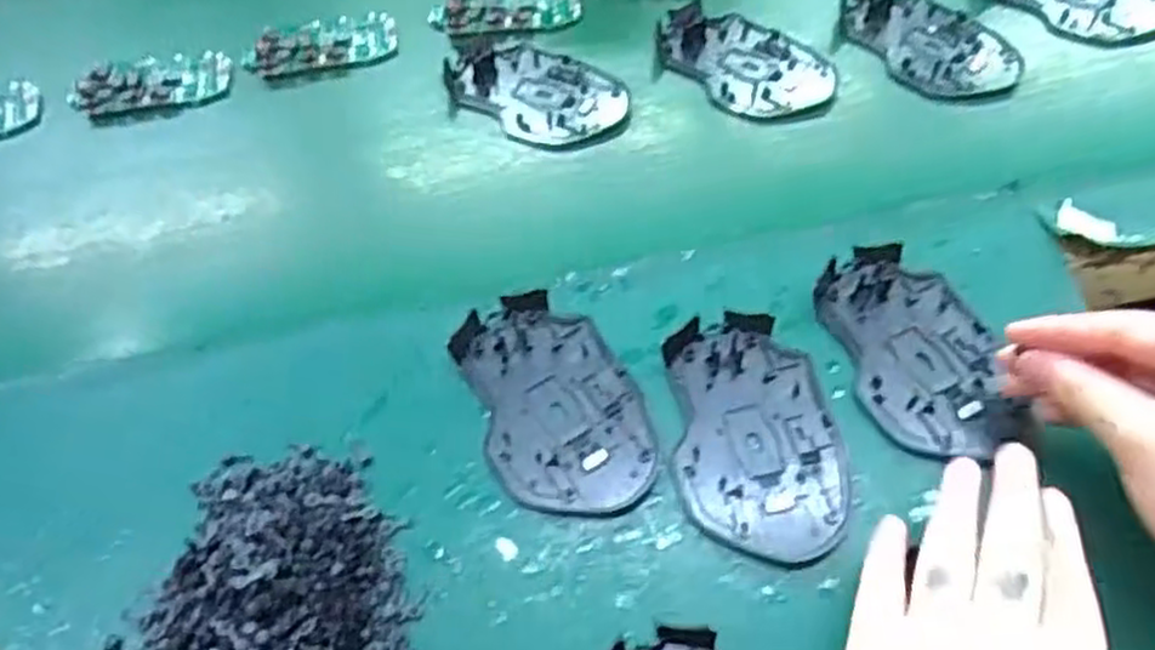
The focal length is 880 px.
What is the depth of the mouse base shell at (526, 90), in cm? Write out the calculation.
Edge pixels: (443, 67), (626, 122)
Physical span ≈ 11.7 cm
Span in the image = sqrt((626 - 443)^2 + (122 - 67)^2) = 191 px
Distance from the camera = focal length * physical span / span in the image = 880 * 11.7 / 191 = 53.9 cm
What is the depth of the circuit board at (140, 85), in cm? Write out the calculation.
Edge pixels: (67, 95), (233, 72)
Physical span ≈ 10.6 cm
Span in the image = sqrt((233 - 67)^2 + (95 - 72)^2) = 168 px
Distance from the camera = focal length * physical span / span in the image = 880 * 10.6 / 168 = 55.5 cm
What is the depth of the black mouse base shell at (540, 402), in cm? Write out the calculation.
Edge pixels: (518, 293), (598, 516)
Physical span ≈ 10.9 cm
Span in the image = sqrt((598 - 518)^2 + (516 - 293)^2) = 237 px
Distance from the camera = focal length * physical span / span in the image = 880 * 10.9 / 237 = 40.5 cm
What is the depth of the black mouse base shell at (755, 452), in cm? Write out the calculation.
Edge pixels: (741, 313), (775, 563)
Physical span ≈ 11.2 cm
Span in the image = sqrt((775 - 741)^2 + (563 - 313)^2) = 252 px
Distance from the camera = focal length * physical span / span in the image = 880 * 11.2 / 252 = 39.1 cm
